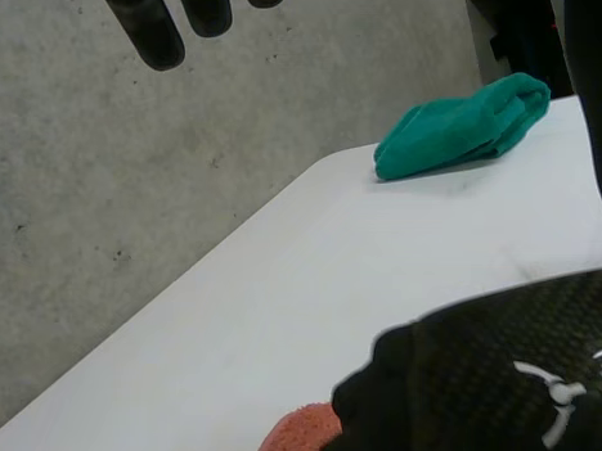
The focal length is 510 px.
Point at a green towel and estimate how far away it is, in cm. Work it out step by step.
Pixel: (444, 132)
Edges: (374, 158), (548, 101)
Size in pixels = sqrt((548 - 374)^2 + (158 - 101)^2) = 183 px
Real size ≈ 24.1 cm
Distance = focal length * real size / size in pixels = 510 * 24.1 / 183 = 67.2 cm
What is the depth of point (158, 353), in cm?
52.1
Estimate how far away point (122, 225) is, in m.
0.66
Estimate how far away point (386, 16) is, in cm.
124.3
